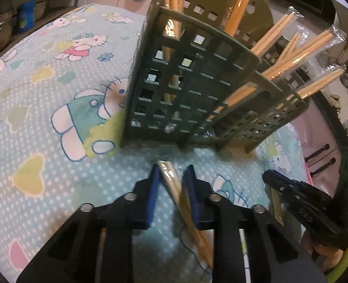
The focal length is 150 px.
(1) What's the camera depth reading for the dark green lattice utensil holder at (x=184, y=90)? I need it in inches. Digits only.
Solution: 3.4
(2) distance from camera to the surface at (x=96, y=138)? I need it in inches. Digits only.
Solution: 4.4
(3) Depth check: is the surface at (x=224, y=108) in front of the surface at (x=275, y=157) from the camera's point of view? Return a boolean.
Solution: true
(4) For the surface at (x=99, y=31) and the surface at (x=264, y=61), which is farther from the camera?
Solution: surface at (x=99, y=31)
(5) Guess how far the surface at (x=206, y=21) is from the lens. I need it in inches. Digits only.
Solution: 3.8
